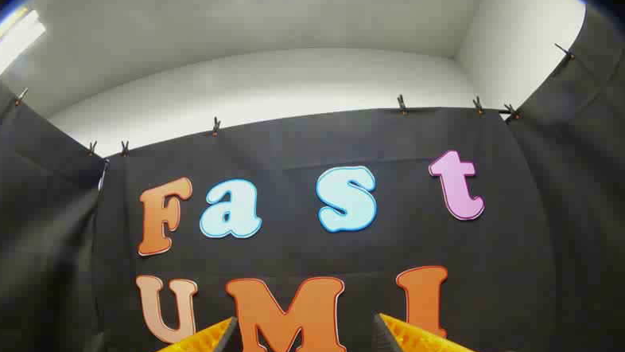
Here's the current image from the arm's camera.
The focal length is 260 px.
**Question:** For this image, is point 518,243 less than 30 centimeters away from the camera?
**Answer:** no

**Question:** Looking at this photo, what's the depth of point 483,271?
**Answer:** approximately 61.0 centimeters

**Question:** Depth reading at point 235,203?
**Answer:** approximately 84.9 centimeters

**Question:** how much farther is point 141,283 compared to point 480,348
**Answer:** approximately 26.8 centimeters

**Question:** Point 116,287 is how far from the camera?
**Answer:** approximately 74.6 centimeters

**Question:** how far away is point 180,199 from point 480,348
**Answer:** approximately 119.8 centimeters

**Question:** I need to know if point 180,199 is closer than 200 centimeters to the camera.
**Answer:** yes

